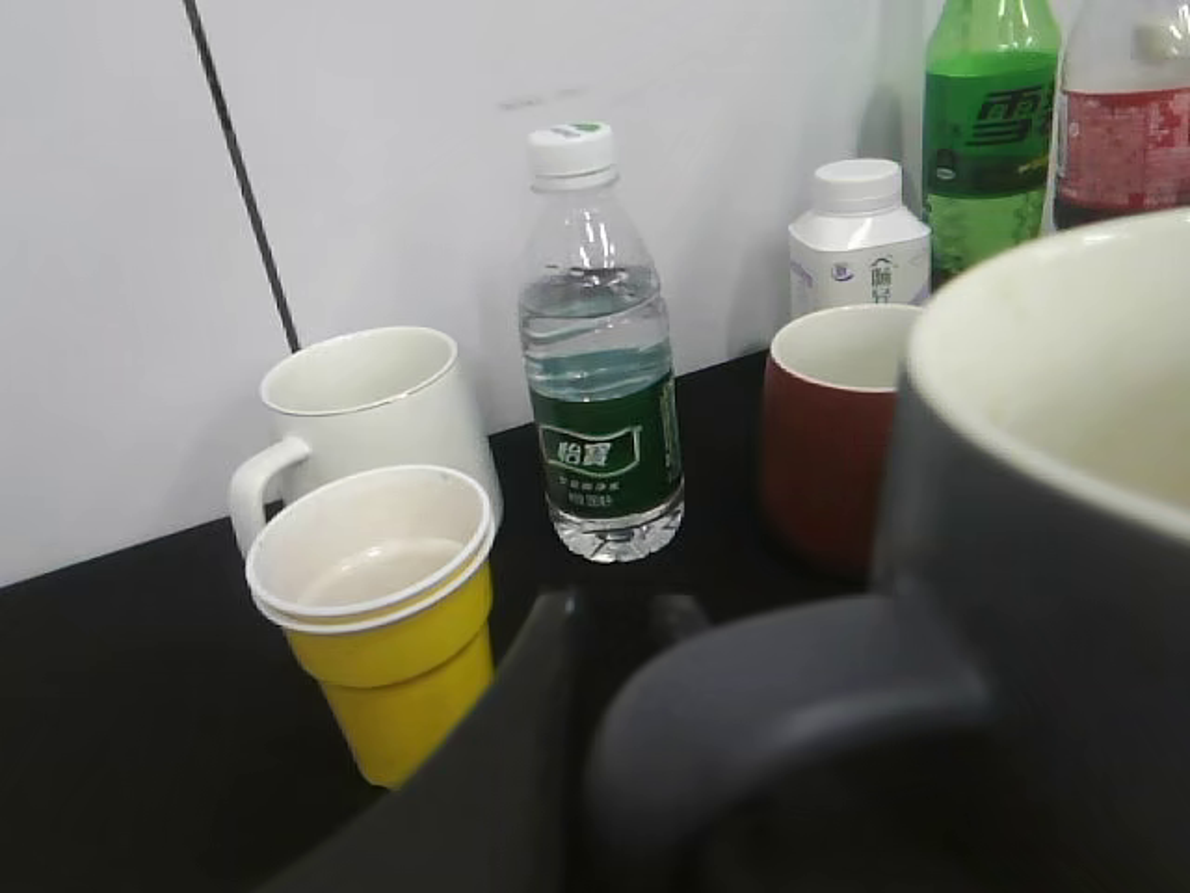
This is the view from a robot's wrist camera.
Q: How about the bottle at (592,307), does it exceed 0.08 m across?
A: nope
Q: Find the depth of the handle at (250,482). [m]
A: About 0.326 m.
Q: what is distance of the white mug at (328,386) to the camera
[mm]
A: Somewhere near 393 mm.
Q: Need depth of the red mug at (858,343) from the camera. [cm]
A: Estimated at 37.2 cm.
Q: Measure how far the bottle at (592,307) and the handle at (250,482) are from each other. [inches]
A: Close to 5.4 in.
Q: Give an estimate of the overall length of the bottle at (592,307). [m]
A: My estimate is 0.168 m.
